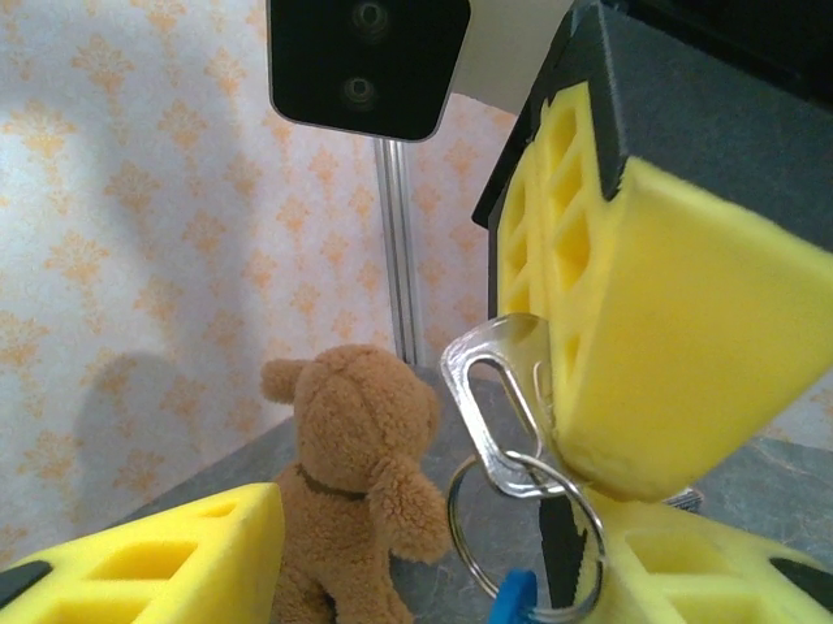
Consider two claims. First: the blue tag at (516, 598) is farther from the lens than the brown teddy bear at (359, 499). Second: the brown teddy bear at (359, 499) is farther from the lens than the blue tag at (516, 598). Which one is wrong, the first claim or the second claim?
The first claim
With a depth crop keeping only points farther than some threshold, which of the brown teddy bear at (359, 499) or the blue tag at (516, 598) could be kept while the other is removed?
The brown teddy bear
Which one, the brown teddy bear at (359, 499) or the blue tag at (516, 598), is not the leftmost of the two?
The blue tag
If the gripper moved left, as seen from its wrist camera, would that carry it toward the brown teddy bear at (359, 499)?
Yes
